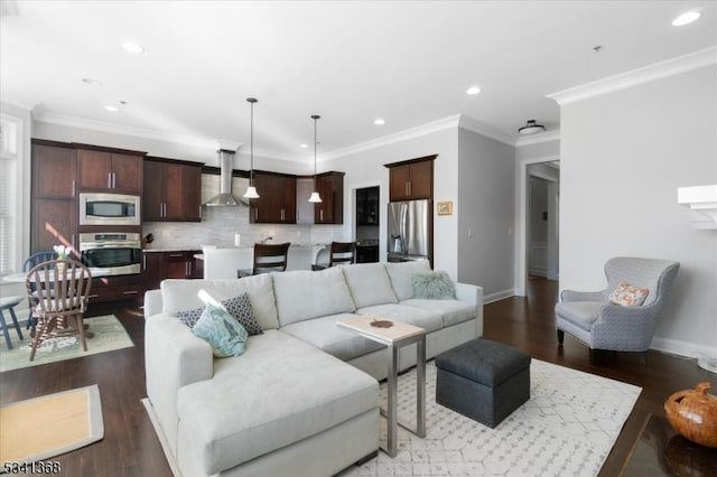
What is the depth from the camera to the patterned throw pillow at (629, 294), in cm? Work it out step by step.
Edge pixels: (611, 291), (645, 301)
Physical size across the view ≈ 34.2 cm
Size in pixels = √((645 − 611)² + (301 − 291)²) = 35 px
Focal length ≈ 340 px
Distance from the camera = focal length × physical size ÷ size in pixels = 340 × 34.2 ÷ 35 = 332.2 cm
